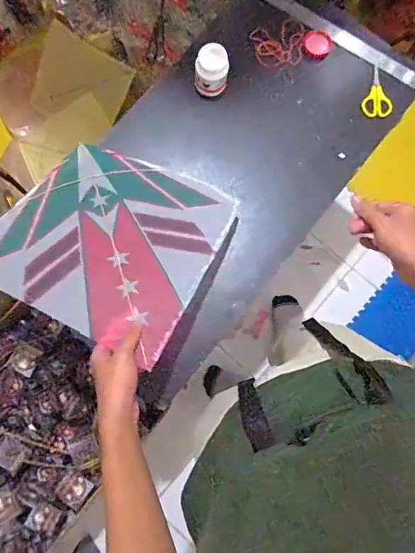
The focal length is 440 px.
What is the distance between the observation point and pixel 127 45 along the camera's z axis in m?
1.283

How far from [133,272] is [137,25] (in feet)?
2.822

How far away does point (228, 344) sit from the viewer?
143.4 cm

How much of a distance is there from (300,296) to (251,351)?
312mm

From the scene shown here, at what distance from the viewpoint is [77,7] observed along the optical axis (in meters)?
1.268

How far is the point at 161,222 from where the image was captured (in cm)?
72.1

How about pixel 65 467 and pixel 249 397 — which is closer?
pixel 249 397

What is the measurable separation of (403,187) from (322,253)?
0.437 meters

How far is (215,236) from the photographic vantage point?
2.314 feet

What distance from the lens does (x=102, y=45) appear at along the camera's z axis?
1.333 metres

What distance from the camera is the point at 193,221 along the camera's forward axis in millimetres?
724

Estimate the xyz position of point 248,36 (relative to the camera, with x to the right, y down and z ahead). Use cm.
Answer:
(7.8, -45.6, 82.4)

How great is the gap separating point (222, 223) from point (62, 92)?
1115mm

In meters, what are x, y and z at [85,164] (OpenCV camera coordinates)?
(-0.217, -0.198, 0.769)

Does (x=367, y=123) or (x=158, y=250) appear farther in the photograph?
(x=367, y=123)

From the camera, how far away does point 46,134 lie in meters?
1.494

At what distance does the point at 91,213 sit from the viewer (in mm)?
714

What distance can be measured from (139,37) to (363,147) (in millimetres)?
746

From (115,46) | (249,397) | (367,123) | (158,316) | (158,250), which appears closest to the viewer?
(249,397)

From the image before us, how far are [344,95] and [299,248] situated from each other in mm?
790

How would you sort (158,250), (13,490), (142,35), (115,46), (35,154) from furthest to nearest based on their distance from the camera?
1. (35,154)
2. (115,46)
3. (142,35)
4. (13,490)
5. (158,250)

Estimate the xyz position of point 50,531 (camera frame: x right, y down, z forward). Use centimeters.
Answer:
(-35.5, 57.2, 101.3)

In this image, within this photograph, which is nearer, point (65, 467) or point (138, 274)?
point (138, 274)
